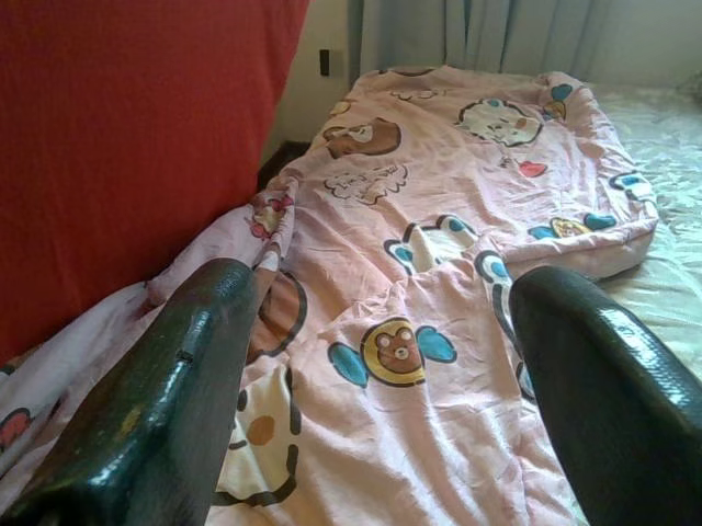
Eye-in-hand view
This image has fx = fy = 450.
Looking at this photo, is the spot at pixel (512, 109) or the spot at pixel (21, 264) farther from where the picture was taken? Tell me briefly.
Answer:
The spot at pixel (512, 109) is deeper.
In this picture, how far from the camera is the spot at pixel (539, 469)? Use m. Tell me briefly.
Answer:
Somewhere near 0.397 meters.
If you measured from the camera, how much farther would the spot at pixel (276, 42) be than the spot at pixel (396, 465)? Use m. Tell me briefly.
Answer:
The spot at pixel (276, 42) sits 0.190 meters further back.
Please estimate how far the spot at pixel (298, 250) lies from the spot at pixel (396, 465). Use m. Tell me briefly.
Answer:
Roughly 0.341 meters.
